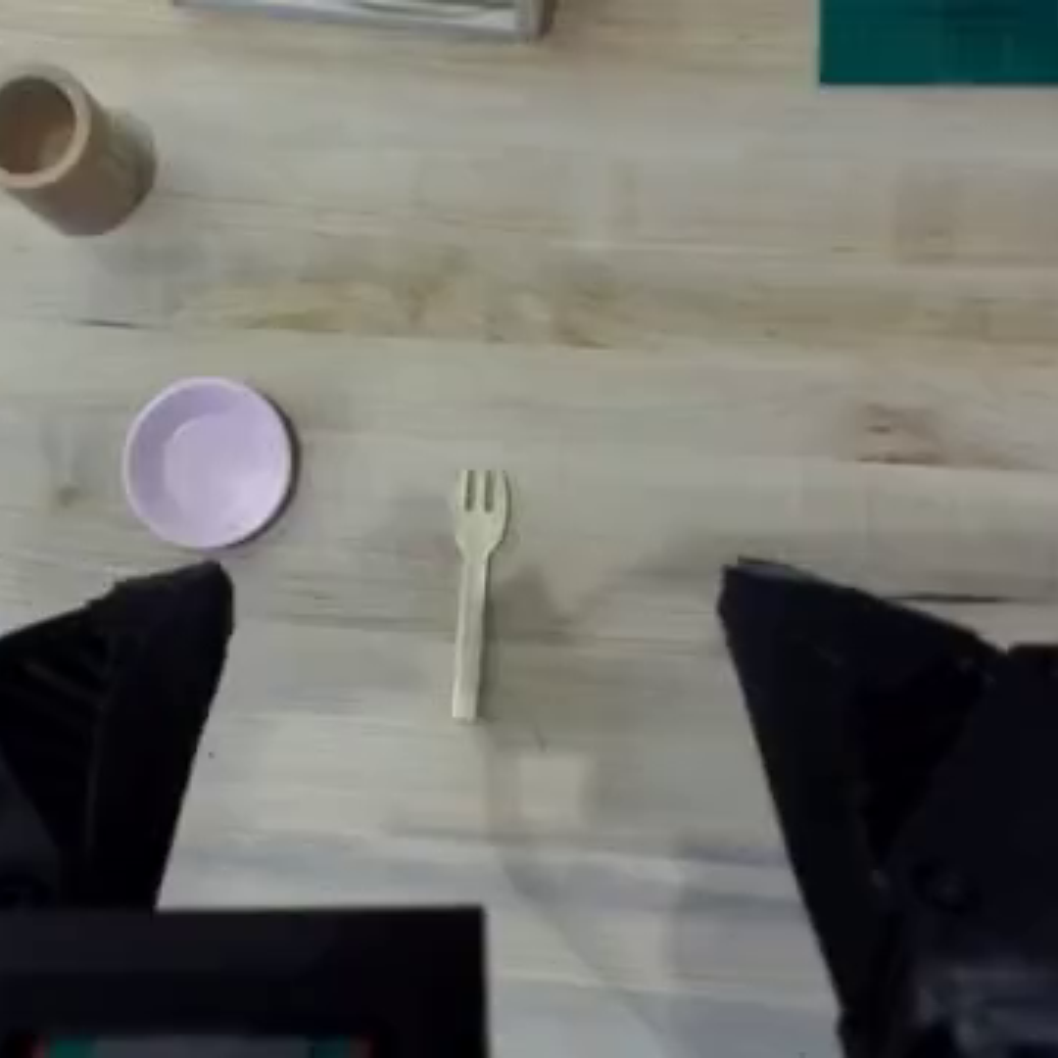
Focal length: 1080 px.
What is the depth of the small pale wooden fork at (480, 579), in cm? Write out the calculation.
Actual size ≈ 9.5 cm
Edge pixels: (480, 471), (480, 680)
Size in pixels = 680 - 471 = 209 px
Distance from the camera = focal length · actual size / size in pixels = 1080 · 9.5 / 209 = 49.1 cm
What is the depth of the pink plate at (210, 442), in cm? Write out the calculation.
Actual size ≈ 7.9 cm
Edge pixels: (124, 464), (292, 464)
Size in pixels = 292 - 124 = 168 px
Distance from the camera = focal length · actual size / size in pixels = 1080 · 7.9 / 168 = 50.8 cm
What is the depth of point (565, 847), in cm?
47.4
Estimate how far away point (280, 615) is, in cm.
49.5
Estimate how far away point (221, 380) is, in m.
0.496
